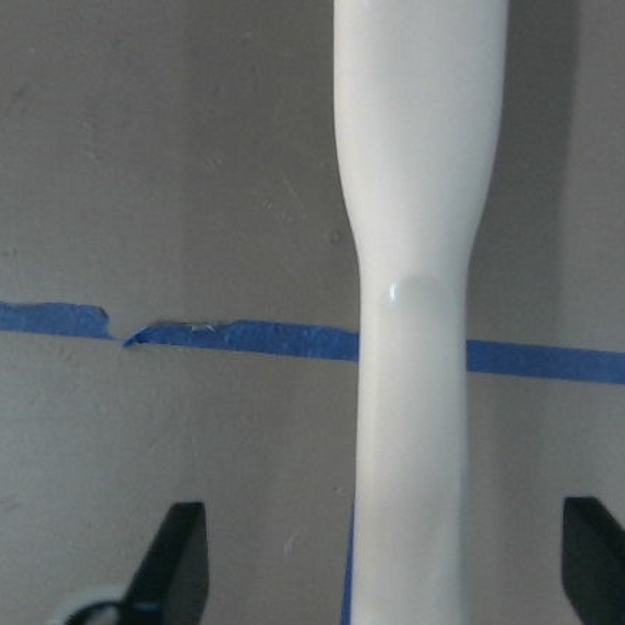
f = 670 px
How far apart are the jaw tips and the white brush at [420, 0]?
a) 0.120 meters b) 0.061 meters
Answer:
a) 0.120 meters
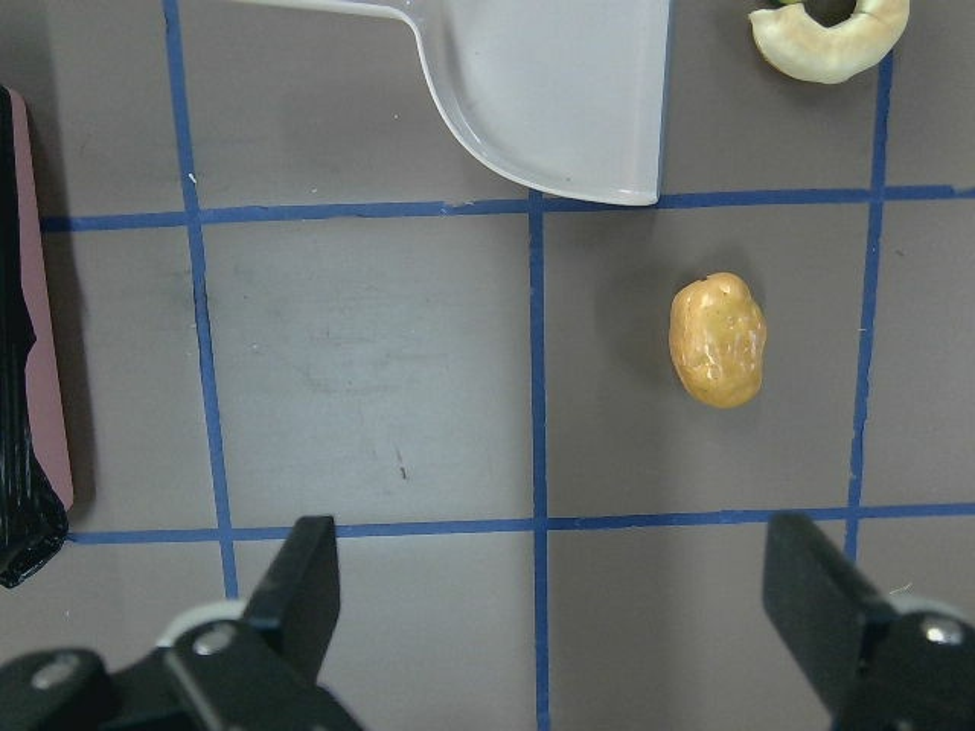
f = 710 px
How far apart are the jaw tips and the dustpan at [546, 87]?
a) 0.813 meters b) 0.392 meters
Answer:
b) 0.392 meters
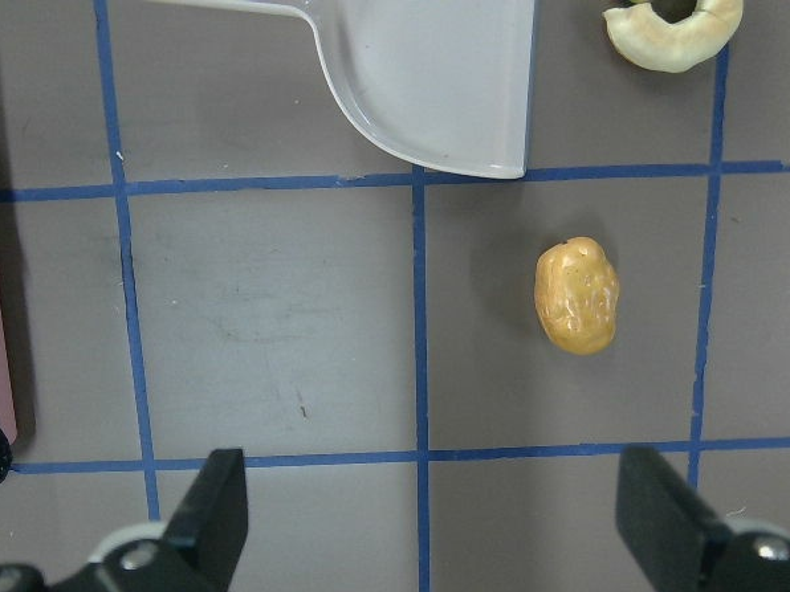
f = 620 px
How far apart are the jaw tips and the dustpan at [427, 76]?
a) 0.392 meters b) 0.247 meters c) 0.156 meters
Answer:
a) 0.392 meters
